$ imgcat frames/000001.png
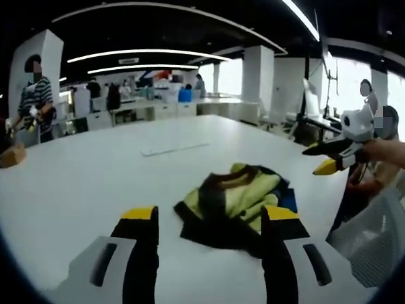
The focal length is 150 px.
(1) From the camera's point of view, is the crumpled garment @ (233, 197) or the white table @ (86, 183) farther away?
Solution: The white table.
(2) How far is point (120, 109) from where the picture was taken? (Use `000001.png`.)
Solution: 200 cm.
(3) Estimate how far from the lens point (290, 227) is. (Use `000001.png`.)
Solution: 7 cm.
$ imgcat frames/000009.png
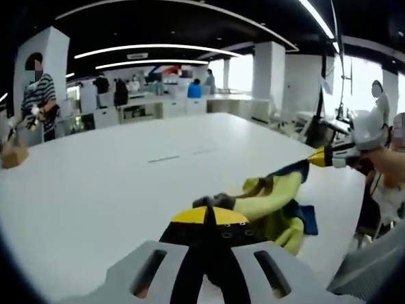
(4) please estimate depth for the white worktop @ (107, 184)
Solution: 35 cm.
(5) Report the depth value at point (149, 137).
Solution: 69 cm.
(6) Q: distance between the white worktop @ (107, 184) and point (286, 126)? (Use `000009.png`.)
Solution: 337 cm.
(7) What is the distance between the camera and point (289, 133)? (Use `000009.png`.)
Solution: 245 cm.
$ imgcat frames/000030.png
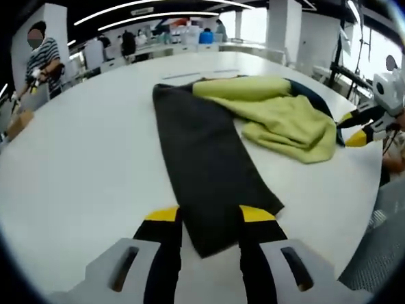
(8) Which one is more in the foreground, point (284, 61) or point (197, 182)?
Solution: Point (197, 182).
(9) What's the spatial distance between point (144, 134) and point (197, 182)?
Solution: 12 cm.
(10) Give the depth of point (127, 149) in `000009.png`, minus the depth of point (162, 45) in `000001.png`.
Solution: -309 cm.
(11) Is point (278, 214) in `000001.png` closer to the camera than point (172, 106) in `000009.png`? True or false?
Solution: True.
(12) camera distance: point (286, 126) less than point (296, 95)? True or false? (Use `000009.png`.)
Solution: True.
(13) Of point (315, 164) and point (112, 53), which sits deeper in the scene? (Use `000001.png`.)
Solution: Point (112, 53).
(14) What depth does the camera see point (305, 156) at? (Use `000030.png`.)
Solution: 16 cm.
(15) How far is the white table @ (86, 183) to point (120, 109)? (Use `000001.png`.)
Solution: 208 cm.
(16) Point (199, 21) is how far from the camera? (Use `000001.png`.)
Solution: 230 cm.
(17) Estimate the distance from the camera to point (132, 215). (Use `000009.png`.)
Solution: 27 cm.
